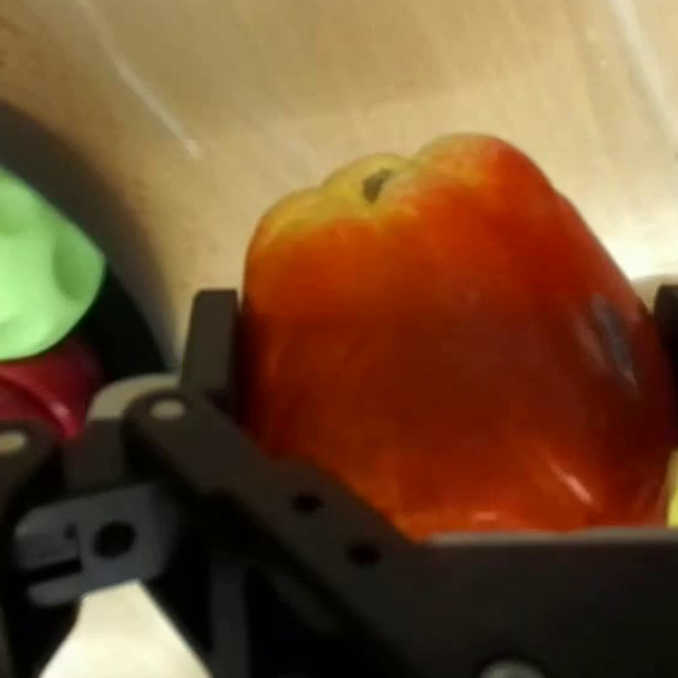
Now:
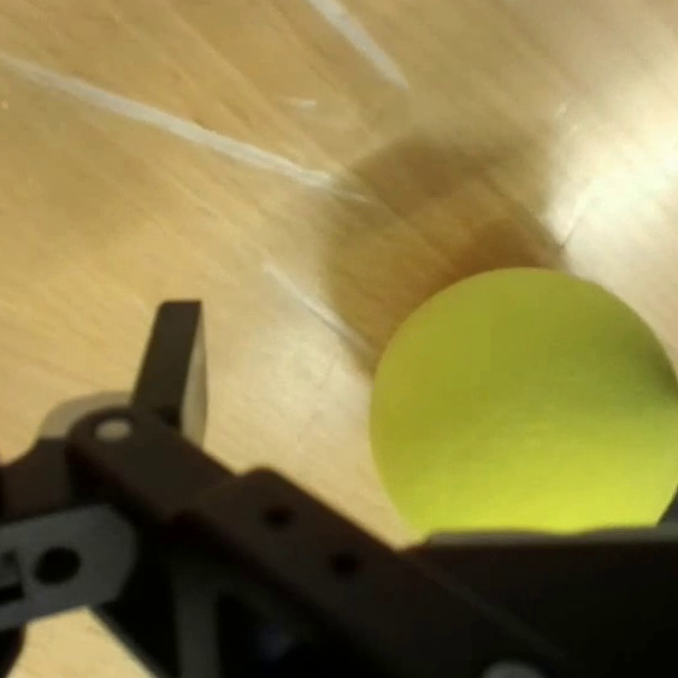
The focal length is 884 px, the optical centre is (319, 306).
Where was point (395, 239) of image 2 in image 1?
out of view
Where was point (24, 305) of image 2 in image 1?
hidden
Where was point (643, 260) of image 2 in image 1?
out of view
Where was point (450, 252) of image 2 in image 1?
out of view
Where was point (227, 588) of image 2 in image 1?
on the gripper
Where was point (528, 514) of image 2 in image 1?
out of view
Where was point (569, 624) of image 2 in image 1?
on the gripper
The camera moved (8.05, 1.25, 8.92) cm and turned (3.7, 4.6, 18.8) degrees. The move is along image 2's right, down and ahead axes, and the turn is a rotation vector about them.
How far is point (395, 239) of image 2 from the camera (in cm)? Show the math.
Match in image 1: out of view, so can't triangulate
Depth ≈ 18.0 cm
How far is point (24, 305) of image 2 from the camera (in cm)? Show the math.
Match in image 1: hidden, so can't triangulate
Depth ≈ 18.0 cm
